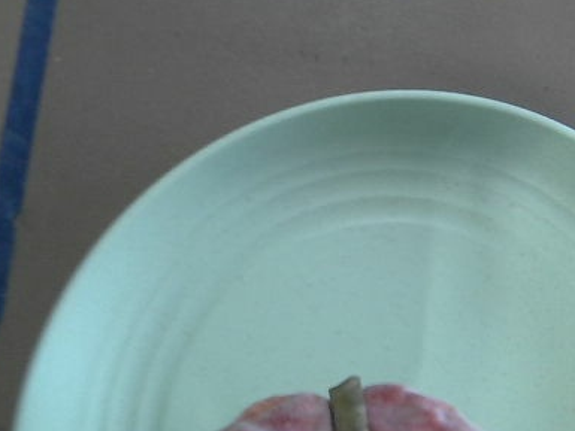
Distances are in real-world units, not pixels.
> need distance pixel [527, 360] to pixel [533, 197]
5.4cm
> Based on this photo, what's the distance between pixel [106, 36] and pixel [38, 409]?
12.0cm
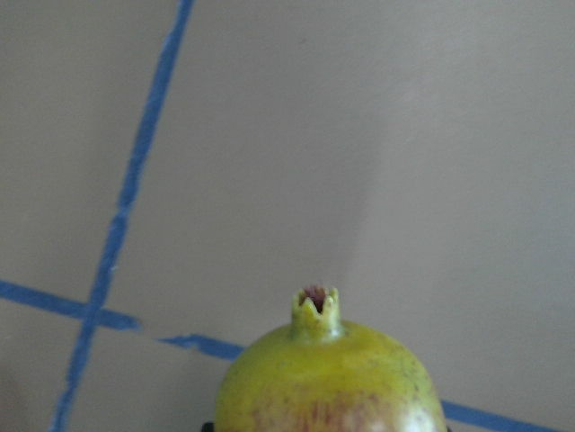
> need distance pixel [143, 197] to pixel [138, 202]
0.4cm
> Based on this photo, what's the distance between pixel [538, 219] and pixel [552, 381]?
10.1cm
